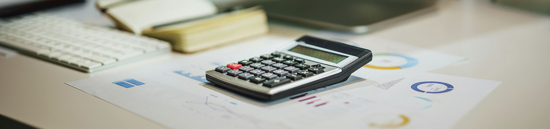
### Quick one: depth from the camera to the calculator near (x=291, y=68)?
About 51.1 centimeters.

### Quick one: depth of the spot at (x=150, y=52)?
About 62.3 centimeters.

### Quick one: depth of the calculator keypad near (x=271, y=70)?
About 51.0 centimeters.

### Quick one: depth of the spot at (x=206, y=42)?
About 66.5 centimeters.

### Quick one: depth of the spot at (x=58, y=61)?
About 59.5 centimeters.

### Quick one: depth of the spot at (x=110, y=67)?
About 58.5 centimeters.

